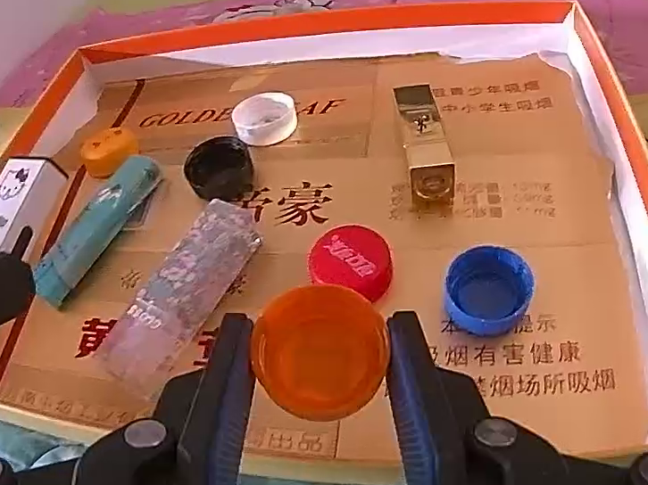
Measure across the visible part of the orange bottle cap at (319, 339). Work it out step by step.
Physical span ~ 3.0 cm
Edges: (319, 284), (319, 420)
Span in the image = 420 - 284 = 136 px
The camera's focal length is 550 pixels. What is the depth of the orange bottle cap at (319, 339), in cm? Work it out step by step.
Depth = focal length * physical span / span in the image = 550 * 3.0 / 136 = 12.1 cm
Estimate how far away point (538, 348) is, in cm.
16.9
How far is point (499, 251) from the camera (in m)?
0.184
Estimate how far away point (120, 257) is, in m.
0.228
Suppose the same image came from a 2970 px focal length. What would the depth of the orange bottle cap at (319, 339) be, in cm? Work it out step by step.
Depth = focal length * physical span / span in the image = 2970 * 3.0 / 136 = 65.5 cm
